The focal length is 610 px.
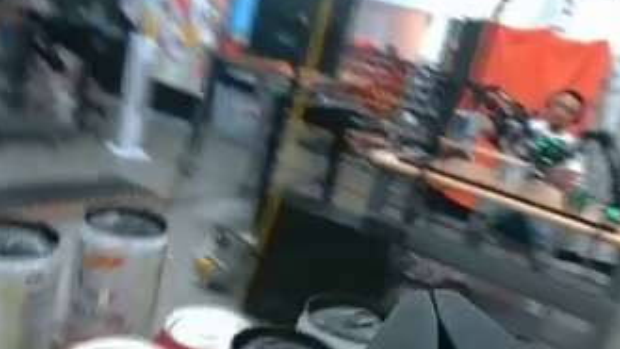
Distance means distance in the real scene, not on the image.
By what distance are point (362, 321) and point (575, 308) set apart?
8.330 ft

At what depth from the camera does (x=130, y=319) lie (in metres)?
0.418

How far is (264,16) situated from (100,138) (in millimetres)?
2429

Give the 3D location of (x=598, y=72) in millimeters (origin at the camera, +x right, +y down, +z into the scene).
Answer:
(1901, -673, 3865)

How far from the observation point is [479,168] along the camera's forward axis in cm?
295.3

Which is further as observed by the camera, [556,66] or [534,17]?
[534,17]

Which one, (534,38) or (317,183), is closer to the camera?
(317,183)

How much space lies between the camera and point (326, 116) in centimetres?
307.3

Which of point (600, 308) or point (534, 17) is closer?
point (600, 308)

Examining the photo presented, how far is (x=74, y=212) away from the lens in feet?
11.105

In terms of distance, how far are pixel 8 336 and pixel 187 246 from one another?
3040 mm

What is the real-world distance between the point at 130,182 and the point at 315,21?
2008 millimetres

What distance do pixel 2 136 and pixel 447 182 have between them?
10.802 ft

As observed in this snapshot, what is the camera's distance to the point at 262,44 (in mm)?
3202

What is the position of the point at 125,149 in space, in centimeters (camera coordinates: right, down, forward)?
(-140.0, -18.0, 491.0)

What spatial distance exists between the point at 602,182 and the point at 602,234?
515 mm

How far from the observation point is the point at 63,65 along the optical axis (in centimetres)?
484.5

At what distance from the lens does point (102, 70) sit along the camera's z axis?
503.4 centimetres

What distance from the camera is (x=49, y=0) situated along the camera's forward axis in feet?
15.363

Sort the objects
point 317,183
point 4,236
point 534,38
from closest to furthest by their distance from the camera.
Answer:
point 4,236
point 317,183
point 534,38

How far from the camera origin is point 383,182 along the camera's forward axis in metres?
2.973

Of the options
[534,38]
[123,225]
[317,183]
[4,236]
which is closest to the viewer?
[4,236]

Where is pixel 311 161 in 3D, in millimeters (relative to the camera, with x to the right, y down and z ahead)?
(22, -67, 3323)
